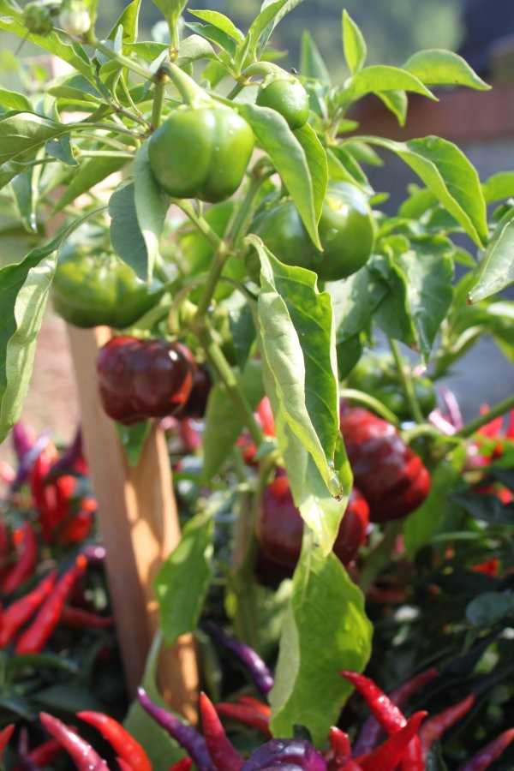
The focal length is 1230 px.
what is distance between the wooden stake at (x=133, y=532) and the purple chili pepper at (x=246, y=659)
Answer:
~9.8 centimeters
Depth reading at the small green pepper at (x=332, y=230)?
Answer:
Approximately 50.5 centimeters.
distance from the unripe pepper at (x=383, y=466) to the green leaf at (x=301, y=356)?
Answer:
~14.8 centimeters
